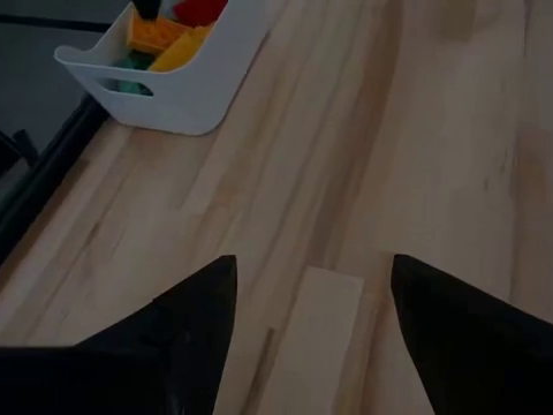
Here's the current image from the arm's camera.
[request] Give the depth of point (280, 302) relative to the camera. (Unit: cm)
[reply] Around 26 cm
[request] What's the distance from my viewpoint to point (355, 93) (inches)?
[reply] Around 14 in
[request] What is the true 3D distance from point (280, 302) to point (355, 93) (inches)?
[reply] Around 8 in
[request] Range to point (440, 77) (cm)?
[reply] Around 35 cm
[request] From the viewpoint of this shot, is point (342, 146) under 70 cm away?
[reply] Yes
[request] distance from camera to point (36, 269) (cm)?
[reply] Around 31 cm
